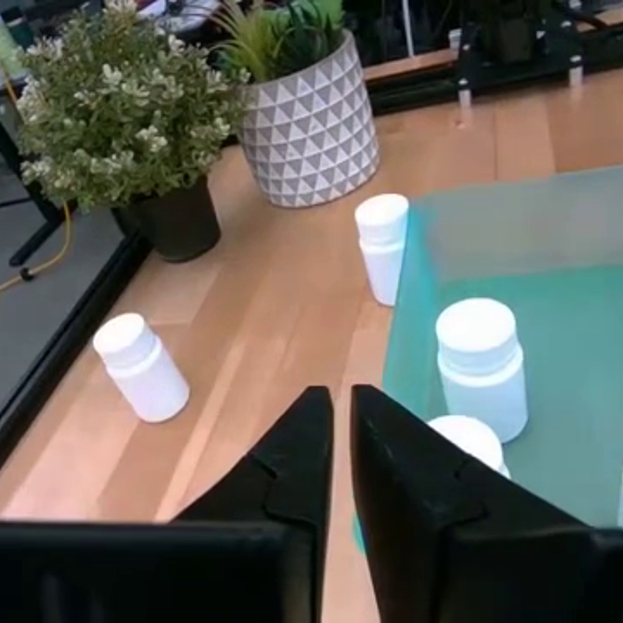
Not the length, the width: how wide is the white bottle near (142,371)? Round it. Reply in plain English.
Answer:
The white bottle near (142,371): about 4 centimeters.
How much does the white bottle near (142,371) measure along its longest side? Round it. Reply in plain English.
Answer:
8 centimeters, roughly.
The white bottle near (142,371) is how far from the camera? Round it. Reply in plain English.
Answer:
Around 36 centimeters.
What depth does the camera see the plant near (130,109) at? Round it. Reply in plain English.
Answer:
Maybe 42 centimeters.
